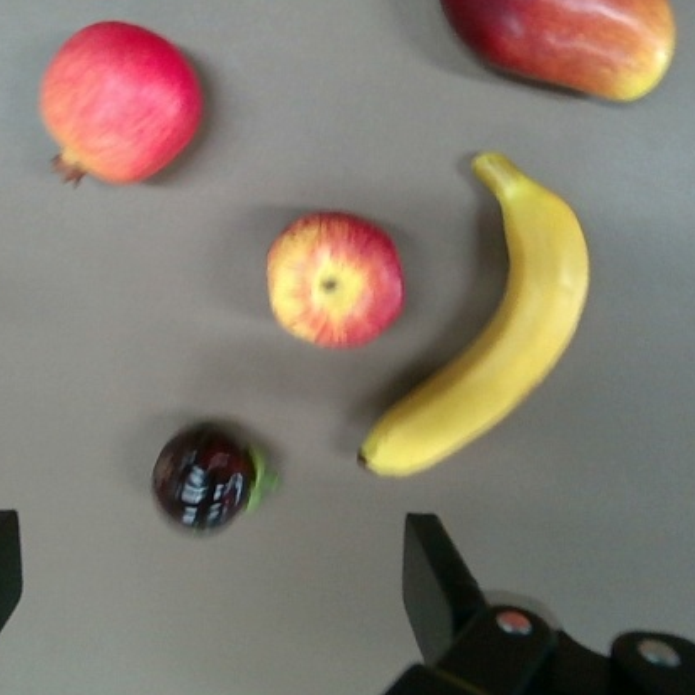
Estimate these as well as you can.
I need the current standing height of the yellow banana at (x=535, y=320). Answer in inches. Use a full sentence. The yellow banana at (x=535, y=320) rises 1.5 inches from the table.
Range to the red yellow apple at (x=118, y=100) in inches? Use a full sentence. From where the picture was taken, the red yellow apple at (x=118, y=100) is about 11.8 inches away.
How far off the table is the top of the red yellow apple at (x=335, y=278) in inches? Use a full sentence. Measured up from the table, the highest point of the red yellow apple at (x=335, y=278) is at 2.5 inches.
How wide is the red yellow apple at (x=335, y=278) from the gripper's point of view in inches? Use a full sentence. Edge to edge, the red yellow apple at (x=335, y=278) spans 2.6 inches.
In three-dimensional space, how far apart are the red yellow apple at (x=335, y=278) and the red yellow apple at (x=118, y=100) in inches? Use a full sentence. The red yellow apple at (x=335, y=278) and the red yellow apple at (x=118, y=100) sit about 5.2 inches from each other.
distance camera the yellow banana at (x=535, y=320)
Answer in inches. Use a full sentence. Measured from the camera, the yellow banana at (x=535, y=320) is 13.5 inches away.
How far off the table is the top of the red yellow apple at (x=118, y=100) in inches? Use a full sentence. The top of the red yellow apple at (x=118, y=100) is 2.8 inches above the table.
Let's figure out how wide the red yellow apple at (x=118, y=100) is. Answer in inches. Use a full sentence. The red yellow apple at (x=118, y=100) has a width of 3.1 inches.
